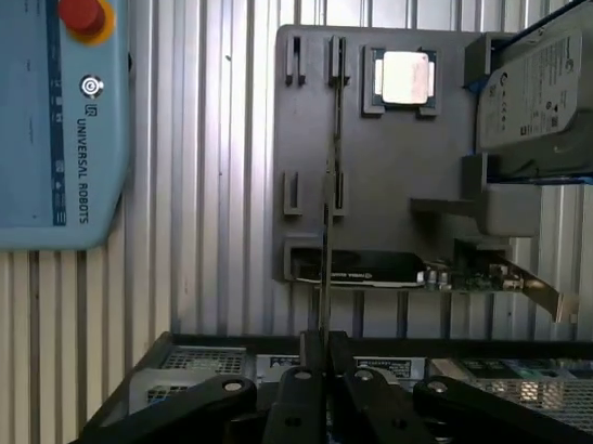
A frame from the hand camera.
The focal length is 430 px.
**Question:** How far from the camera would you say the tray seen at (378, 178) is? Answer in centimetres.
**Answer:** 36.5

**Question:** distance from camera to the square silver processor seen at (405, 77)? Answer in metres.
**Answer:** 0.348

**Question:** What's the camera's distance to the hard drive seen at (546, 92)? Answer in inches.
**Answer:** 10.7

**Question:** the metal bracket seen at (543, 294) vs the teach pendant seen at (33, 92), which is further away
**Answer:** teach pendant

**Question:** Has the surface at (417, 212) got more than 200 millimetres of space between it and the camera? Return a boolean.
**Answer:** true

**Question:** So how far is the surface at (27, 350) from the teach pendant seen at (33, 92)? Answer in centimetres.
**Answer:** 21.6

